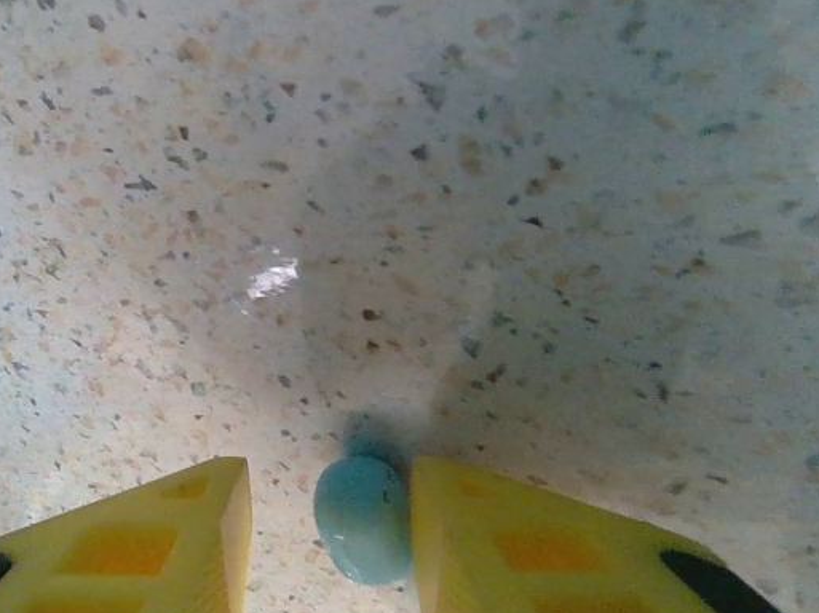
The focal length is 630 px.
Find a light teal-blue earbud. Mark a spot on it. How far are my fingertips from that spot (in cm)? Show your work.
Where the fingertips would meet: at (329, 489), depth ≈ 9.3 cm
Light teal-blue earbud: at (364, 519), depth ≈ 9.1 cm
Ahead = object depth − fingertip depth = 9.1 − 9.3 = -0.2 cm
Right of the fingertips ≈ 0.5 cm
Down from the fingertips ≈ 0.4 cm
Total distance = √(ahead² + right² + down²) = √((-0.2)² + 0.5² + 0.4²) = 0.7 cm
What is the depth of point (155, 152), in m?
0.09
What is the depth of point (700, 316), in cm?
7.1
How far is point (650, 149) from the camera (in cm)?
6.4
